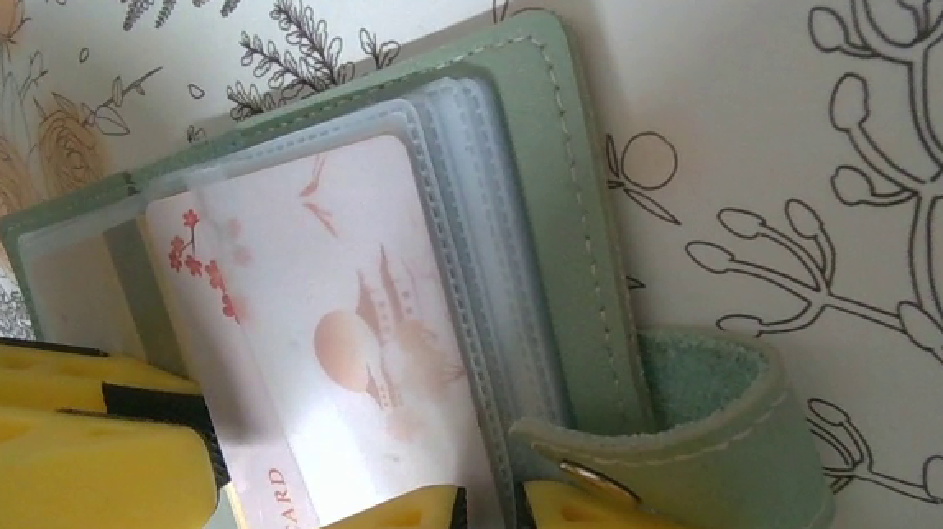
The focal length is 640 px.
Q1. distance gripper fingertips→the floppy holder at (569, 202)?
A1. 5 centimeters

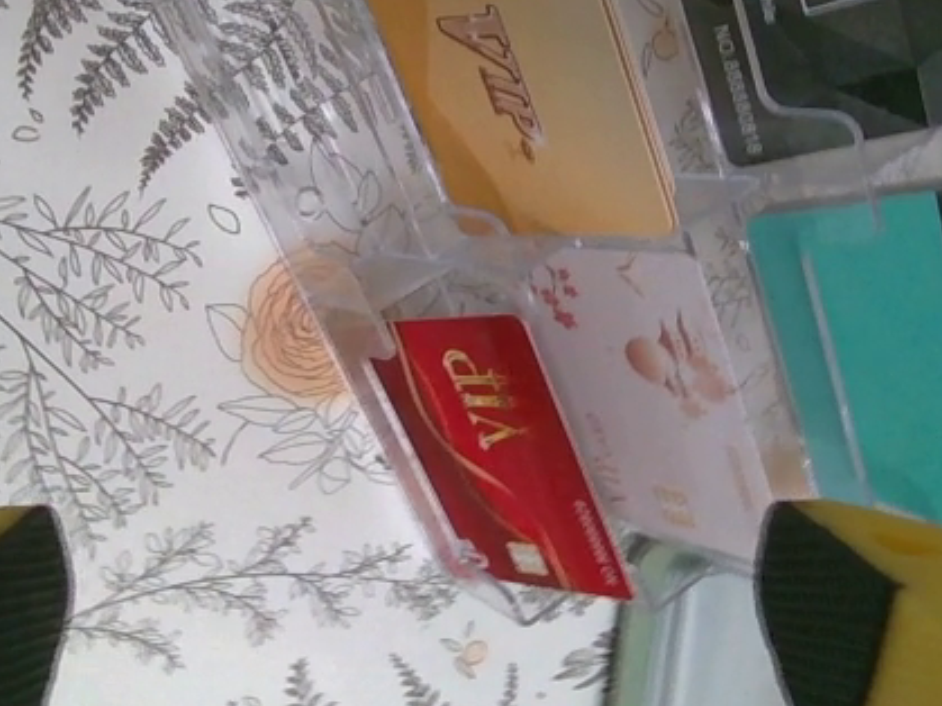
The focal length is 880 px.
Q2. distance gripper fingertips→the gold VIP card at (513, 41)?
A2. 11 centimeters

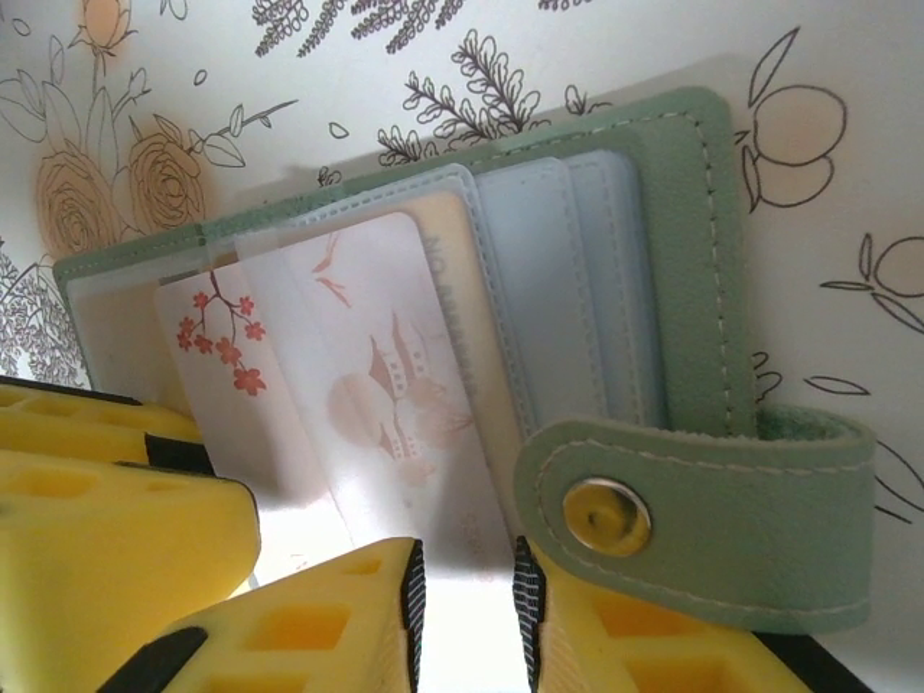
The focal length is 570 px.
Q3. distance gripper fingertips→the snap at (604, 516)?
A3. 3 centimeters

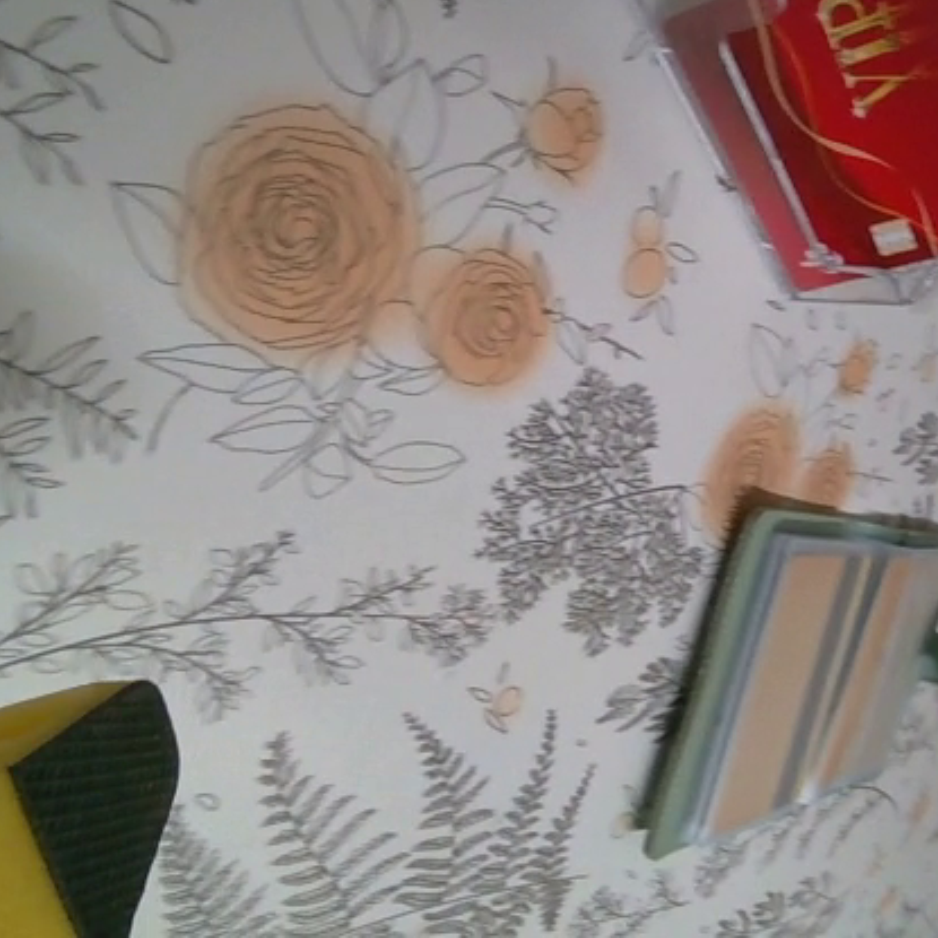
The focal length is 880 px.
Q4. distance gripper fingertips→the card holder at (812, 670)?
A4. 20 centimeters

